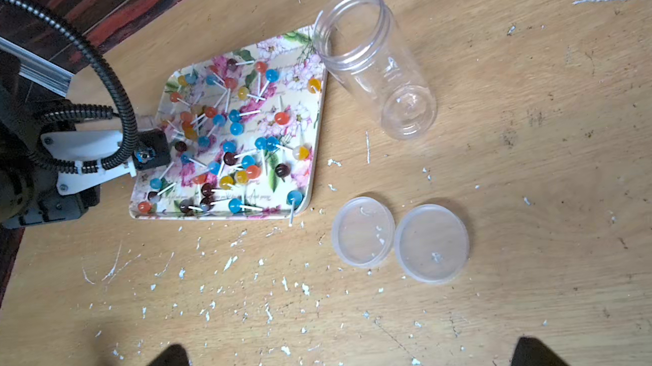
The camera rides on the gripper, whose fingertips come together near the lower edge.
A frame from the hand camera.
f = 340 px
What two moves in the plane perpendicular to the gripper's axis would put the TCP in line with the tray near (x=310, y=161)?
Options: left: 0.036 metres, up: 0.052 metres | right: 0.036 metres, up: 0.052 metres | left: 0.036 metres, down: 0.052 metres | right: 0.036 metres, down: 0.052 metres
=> left: 0.036 metres, down: 0.052 metres
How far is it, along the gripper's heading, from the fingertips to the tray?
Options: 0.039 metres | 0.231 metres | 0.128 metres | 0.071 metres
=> 0.231 metres
